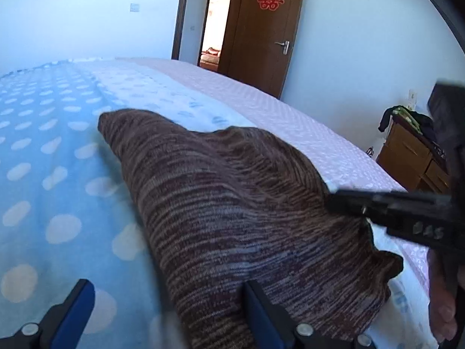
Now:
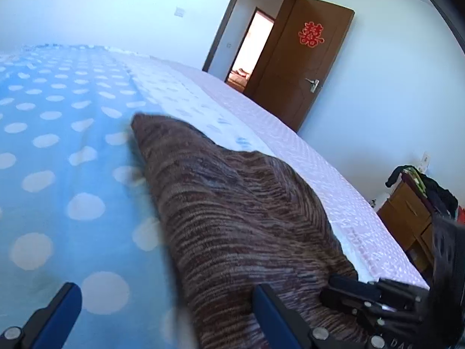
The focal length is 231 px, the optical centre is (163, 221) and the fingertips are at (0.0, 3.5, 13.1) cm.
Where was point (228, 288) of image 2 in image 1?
[209, 292]
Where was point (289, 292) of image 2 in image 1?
[285, 278]
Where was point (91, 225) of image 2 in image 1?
[70, 246]
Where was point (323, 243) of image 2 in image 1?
[323, 206]
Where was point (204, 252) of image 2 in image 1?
[181, 253]
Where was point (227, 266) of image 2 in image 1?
[207, 266]
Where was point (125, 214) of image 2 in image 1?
[101, 227]
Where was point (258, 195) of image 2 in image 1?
[241, 172]
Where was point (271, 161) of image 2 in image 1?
[249, 133]
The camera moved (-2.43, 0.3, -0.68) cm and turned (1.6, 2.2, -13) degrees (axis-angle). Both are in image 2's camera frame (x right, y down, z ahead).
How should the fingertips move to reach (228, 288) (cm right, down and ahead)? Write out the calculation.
Match in image 1: (209, 292)
Lens distortion: small
Corrected for the turn = (209, 292) rotated by (-1.6, -2.2, 13) degrees = (182, 306)
Disparity in x = 182 - 228 = -46 px
Pixels from centre = 182 - 163 = 19 px
Depth = (focal length * move right - pixels from centre * move ahead) / disparity = (231 * (-2.43) - 19 * (-0.68)) / (-46) = (-561.33 - (-12.92)) / (-46) = -548.41 / (-46) = 11.9 cm
Right of the camera ≈ 3.5 cm
Down from the camera ≈ 3.7 cm
Offset = (right, down, depth) - fingertips = (3.5, 3.7, 11.9) - (0.0, 3.5, 13.1) = (3.5, 0.2, -1.2) cm
Is that point where the fingertips would close? maybe
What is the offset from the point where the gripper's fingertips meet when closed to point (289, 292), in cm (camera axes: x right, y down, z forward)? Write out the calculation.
Match in image 1: (285, 278)
Lens distortion: too large to triangulate
Depth ≈ 13.8 cm
Right of the camera ≈ 8.8 cm
Down from the camera ≈ 4.9 cm
Offset = (right, down, depth) - fingertips = (8.8, 4.9, 13.8) - (0.0, 3.5, 13.1) = (8.8, 1.4, 0.7) cm
Is that point where the fingertips would close? no
